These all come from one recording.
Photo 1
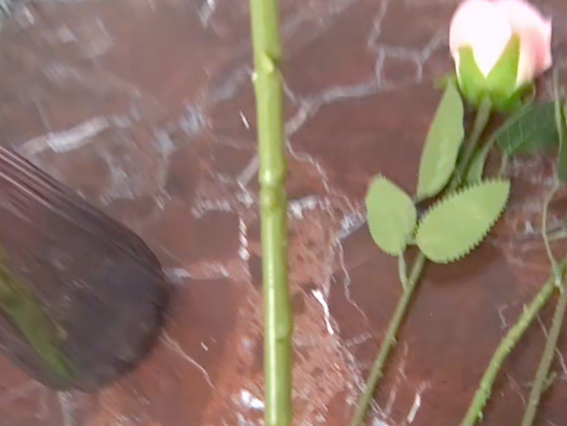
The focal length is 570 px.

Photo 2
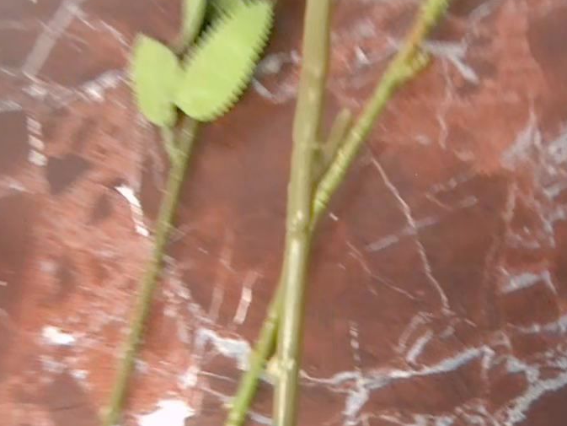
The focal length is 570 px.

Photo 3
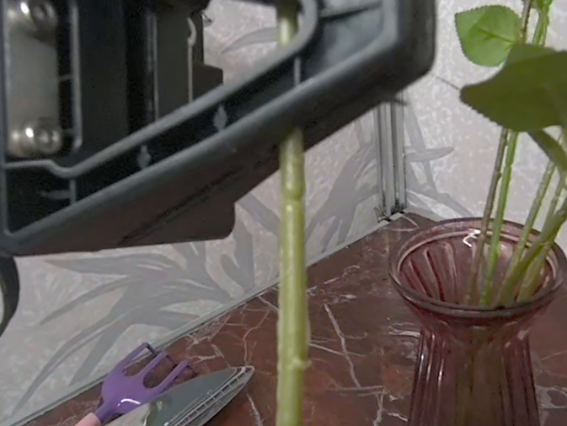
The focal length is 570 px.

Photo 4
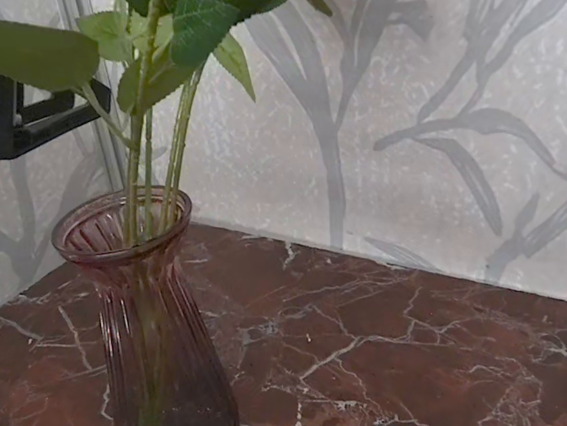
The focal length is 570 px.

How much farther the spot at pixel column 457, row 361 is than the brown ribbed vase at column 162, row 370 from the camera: thirteen centimetres.
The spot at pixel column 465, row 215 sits sixty-seven centimetres from the camera.
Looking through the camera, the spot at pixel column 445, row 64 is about sixty-one centimetres away.
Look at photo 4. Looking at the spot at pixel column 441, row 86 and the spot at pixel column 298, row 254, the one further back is the spot at pixel column 298, row 254.
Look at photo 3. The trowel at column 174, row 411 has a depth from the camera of fifty-three centimetres.
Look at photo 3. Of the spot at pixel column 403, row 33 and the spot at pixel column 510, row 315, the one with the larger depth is the spot at pixel column 510, row 315.
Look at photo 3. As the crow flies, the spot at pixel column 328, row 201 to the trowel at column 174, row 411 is forty-two centimetres.
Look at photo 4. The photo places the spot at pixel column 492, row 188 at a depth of sixty-four centimetres.
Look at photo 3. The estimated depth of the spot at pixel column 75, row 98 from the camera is ten centimetres.
